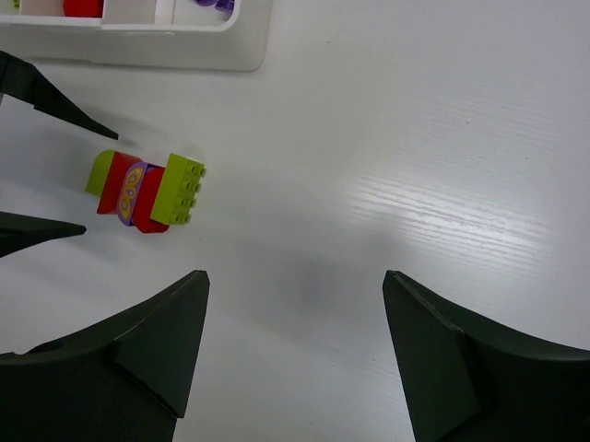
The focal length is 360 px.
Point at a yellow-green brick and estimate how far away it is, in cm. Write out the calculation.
Position in the image: (179, 186)
Edges: (167, 223), (188, 159)
Size in the image = sqrt((188 - 167)**2 + (223 - 159)**2) = 67 px
Actual size ~ 6.2 cm
Distance = focal length * actual size / size in the image = 360 * 6.2 / 67 = 33.3 cm
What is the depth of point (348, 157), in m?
0.321
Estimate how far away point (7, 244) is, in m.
0.255
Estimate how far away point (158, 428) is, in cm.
9.5
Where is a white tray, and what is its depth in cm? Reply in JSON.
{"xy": [138, 32], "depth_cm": 27.4}
